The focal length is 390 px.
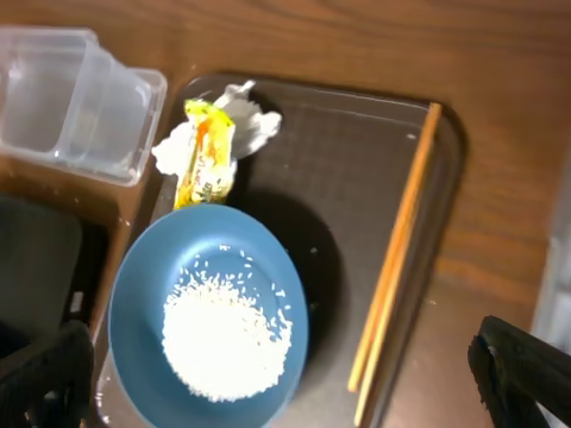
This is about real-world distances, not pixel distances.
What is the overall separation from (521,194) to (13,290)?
59.3 centimetres

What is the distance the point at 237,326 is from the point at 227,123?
7.38 inches

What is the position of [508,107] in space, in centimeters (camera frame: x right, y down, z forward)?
(17.6, -8.4, 30.7)

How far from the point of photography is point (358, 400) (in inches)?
12.32

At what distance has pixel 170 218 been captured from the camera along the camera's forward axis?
1.177 feet

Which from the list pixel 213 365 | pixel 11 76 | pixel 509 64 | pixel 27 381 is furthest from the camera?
pixel 11 76

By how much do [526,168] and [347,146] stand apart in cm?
14.1

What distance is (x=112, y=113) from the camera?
40.8 cm

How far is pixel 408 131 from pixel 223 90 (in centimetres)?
20.0

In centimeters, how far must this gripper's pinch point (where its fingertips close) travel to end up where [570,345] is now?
20.3

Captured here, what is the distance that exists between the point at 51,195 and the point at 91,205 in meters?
0.078

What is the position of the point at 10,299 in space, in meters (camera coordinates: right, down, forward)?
(-0.369, 0.114, 0.505)

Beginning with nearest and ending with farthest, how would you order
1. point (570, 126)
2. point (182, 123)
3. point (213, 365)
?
1. point (570, 126)
2. point (213, 365)
3. point (182, 123)

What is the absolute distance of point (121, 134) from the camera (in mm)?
431

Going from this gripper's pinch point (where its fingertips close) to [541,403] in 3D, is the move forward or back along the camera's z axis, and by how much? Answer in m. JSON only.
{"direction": "back", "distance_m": 0.022}

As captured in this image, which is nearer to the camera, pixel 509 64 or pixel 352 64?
pixel 509 64

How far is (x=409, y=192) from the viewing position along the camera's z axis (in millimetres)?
310

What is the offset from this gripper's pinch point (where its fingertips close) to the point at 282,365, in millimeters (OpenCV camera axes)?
(0, 98, 243)

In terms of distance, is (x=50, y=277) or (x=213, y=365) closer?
(x=213, y=365)

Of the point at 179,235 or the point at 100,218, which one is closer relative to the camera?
the point at 179,235

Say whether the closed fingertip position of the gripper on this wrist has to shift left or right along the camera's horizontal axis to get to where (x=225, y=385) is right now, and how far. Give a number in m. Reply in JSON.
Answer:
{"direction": "left", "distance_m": 0.053}

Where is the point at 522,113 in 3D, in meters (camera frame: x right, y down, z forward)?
(0.185, -0.078, 0.303)

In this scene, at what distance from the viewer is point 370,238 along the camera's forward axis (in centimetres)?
33.0

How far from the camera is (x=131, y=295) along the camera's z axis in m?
0.379

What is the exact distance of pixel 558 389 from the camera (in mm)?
69

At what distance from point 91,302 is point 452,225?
1.288ft

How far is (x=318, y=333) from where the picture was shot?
33.5 cm
